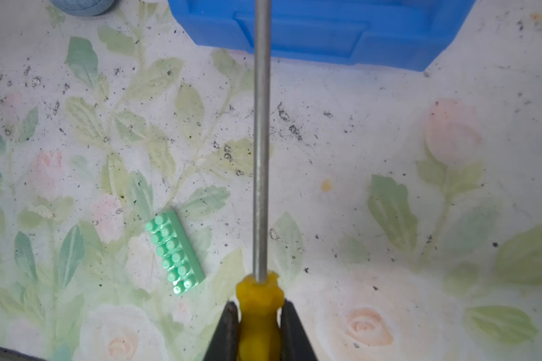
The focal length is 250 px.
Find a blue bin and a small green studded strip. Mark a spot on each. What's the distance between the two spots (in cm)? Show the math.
Blue bin: pixel (314, 30), depth: about 13.8 cm
Small green studded strip: pixel (175, 251), depth: about 18.6 cm
Gap in the image plane: about 16.1 cm
Depth gap = 18.6 - 13.8 = 4.8 cm
Distance = sqrt(gap in the image plane^2 + depth gap^2) = sqrt(16.1^2 + 4.8^2) = 16.8 cm
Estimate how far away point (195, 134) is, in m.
0.20
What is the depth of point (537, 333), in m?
0.15
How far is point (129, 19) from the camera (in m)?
0.22
